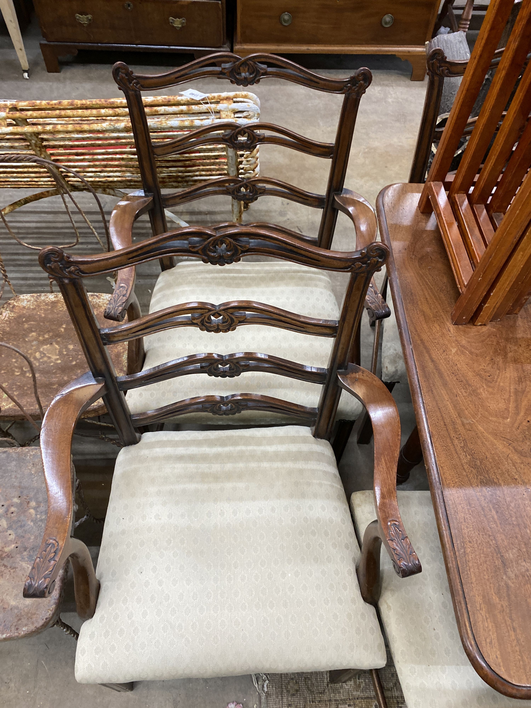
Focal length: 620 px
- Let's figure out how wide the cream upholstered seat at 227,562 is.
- 20.0 inches
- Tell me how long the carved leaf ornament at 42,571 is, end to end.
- 3.6 inches
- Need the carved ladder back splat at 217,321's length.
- 18.7 inches
